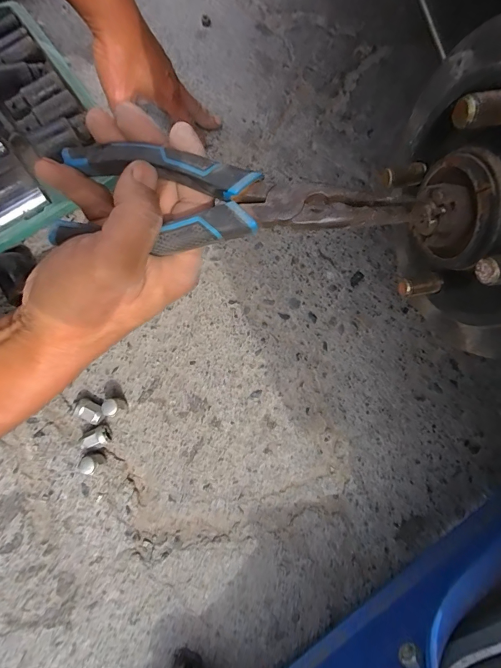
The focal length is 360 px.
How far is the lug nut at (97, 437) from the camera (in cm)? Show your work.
Opposite edges: (79, 442), (110, 433)
True size across the view ≈ 3.5 cm
Size in the image = √((110 - 79)² + (442 - 433)²) = 32 px
Distance = focal length × true size / size in the image = 360 × 3.5 / 32 = 39.4 cm
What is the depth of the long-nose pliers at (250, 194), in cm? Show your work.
Opposite edges: (77, 169), (414, 201)
True size across the view ≈ 18.0 cm
Size in the image = √((414 - 77)² + (201 - 169)²) = 339 px
Distance = focal length × true size / size in the image = 360 × 18.0 / 339 = 19.1 cm
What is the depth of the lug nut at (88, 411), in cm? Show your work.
Opposite edges: (76, 403), (103, 419)
True size across the view ≈ 3.5 cm
Size in the image = √((103 - 76)² + (419 - 403)²) = 31 px
Distance = focal length × true size / size in the image = 360 × 3.5 / 31 = 40.6 cm
